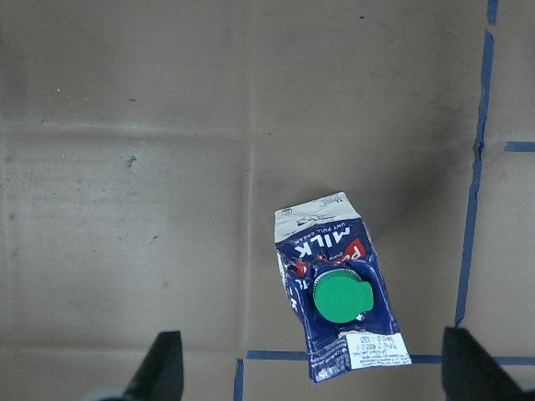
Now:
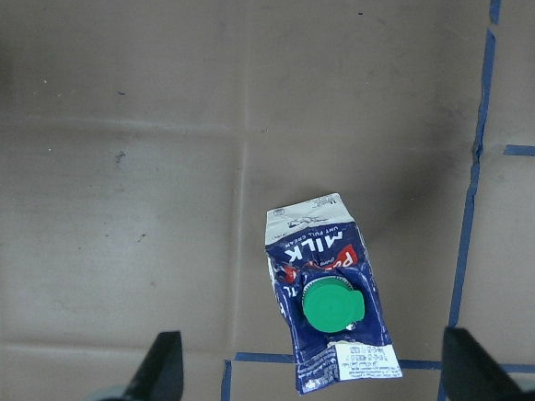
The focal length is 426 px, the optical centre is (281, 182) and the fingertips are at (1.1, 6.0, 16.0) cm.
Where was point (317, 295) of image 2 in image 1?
[327, 287]
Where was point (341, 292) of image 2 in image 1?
[350, 283]
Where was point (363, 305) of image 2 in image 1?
[371, 296]
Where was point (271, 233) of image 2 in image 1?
[280, 231]
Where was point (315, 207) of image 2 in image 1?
[322, 206]
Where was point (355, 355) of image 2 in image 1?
[366, 344]
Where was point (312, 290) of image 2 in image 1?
[323, 282]
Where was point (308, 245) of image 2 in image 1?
[317, 241]
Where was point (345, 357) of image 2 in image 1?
[356, 346]
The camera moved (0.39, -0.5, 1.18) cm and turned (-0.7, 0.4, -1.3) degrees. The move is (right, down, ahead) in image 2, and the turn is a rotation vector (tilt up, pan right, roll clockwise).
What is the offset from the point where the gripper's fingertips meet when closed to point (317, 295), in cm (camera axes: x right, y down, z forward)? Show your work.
In image 1: (327, 287)
Lens distortion: small
With the camera's turn undone = (327, 287) rotated by (0.7, -0.4, 1.3) degrees = (322, 282)
Shift in y = 282 − 295 = -13 px
Pixels from centre = 282 − 182 = 100 px
Depth = (focal length × move down − pixels from centre × move ahead) ÷ shift = (426 × (-0.5) − 100 × 1.18) ÷ (-13) = (-213 − 118) ÷ (-13) = -331 ÷ (-13) = 25.5 cm
Right of the camera = (x − centre x) × depth ÷ focal length = (317 − 281) × 25.5 ÷ 426 = 2.2 cm
Down from the camera = (y − centre y) × depth ÷ focal length = (295 − 182) × 25.5 ÷ 426 = 6.8 cm
From the fingertips = (right, down, depth) − fingertips = (2.2, 6.8, 25.5) − (1.1, 6.0, 16.0) = (1.1, 0.8, 9.5) cm
Is that point where the fingertips would close? no
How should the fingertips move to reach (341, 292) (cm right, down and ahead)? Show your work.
In image 1: (350, 283)
Lens distortion: small
With the camera's turn undone = (350, 283) rotated by (0.7, -0.4, 1.3) degrees = (345, 279)
Shift in y = 279 − 292 = -13 px
Pixels from centre = 279 − 182 = 97 px
Depth = (focal length × move down − pixels from centre × move ahead) ÷ shift = (426 × (-0.5) − 97 × 1.18) ÷ (-13) = (-213 − 114.46) ÷ (-13) = -327.46 ÷ (-13) = 25.2 cm
Right of the camera = (x − centre x) × depth ÷ focal length = (341 − 281) × 25.2 ÷ 426 = 3.5 cm
Down from the camera = (y − centre y) × depth ÷ focal length = (292 − 182) × 25.2 ÷ 426 = 6.5 cm
From the fingertips = (right, down, depth) − fingertips = (3.5, 6.5, 25.2) − (1.1, 6.0, 16.0) = (2.4, 0.5, 9.2) cm
Is that point where the fingertips would close? no
